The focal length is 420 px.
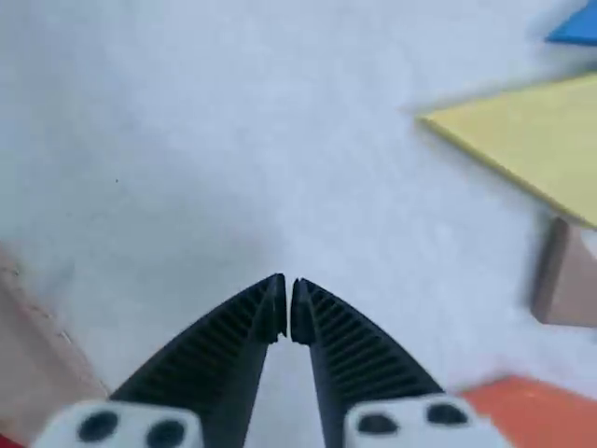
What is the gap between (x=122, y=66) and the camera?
125mm

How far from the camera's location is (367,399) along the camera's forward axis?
0.08 m

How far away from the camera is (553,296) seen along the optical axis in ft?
0.43

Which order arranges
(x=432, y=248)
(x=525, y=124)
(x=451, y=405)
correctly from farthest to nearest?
(x=432, y=248), (x=525, y=124), (x=451, y=405)

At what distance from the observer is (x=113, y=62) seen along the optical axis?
0.12 m

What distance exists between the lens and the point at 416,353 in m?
0.15

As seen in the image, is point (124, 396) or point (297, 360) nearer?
point (124, 396)

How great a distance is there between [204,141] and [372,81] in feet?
0.18

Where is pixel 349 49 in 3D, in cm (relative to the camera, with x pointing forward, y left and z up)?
(11.9, -1.1, 5.0)

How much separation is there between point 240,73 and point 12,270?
10.1 cm

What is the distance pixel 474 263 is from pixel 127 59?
125 mm

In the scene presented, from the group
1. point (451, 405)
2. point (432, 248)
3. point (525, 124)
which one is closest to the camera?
point (451, 405)

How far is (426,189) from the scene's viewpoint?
13.1cm

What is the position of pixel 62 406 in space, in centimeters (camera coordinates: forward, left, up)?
(16.6, 9.8, -7.2)

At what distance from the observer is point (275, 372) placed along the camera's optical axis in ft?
0.52

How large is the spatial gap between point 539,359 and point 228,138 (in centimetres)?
13.1

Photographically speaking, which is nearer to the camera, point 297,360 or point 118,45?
point 118,45

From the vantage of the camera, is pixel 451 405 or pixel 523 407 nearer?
pixel 451 405

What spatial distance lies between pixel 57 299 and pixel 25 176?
4.4cm

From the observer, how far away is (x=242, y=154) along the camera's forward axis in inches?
5.18

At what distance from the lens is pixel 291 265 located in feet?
0.47

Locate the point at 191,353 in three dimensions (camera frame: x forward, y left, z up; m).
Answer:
(0.094, 0.026, -0.029)

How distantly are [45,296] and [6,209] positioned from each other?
0.03m
